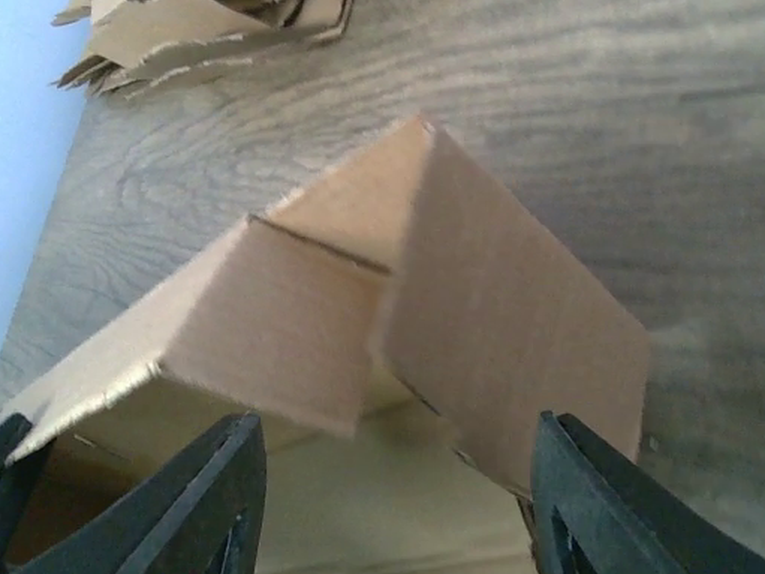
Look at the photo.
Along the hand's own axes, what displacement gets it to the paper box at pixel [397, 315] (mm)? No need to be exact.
0 millimetres to the left, 16 millimetres up, 14 millimetres forward.
